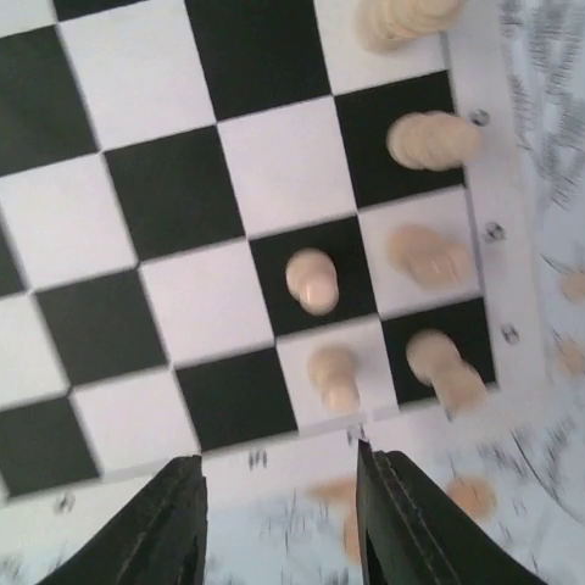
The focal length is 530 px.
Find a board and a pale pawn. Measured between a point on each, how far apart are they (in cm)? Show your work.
Board: pixel (59, 170), depth ≈ 16.3 cm
Pale pawn: pixel (311, 274), depth ≈ 16.4 cm
Offset across the image ≈ 8.5 cm
Depth offset = 16.4 - 16.3 = 0.1 cm
Total distance = sqrt(offset across the image^2 + depth offset^2) = sqrt(8.5^2 + 0.1^2) = 8.5 cm
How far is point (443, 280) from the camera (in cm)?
14.1
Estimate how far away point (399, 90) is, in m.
0.162
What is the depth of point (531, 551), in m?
0.212
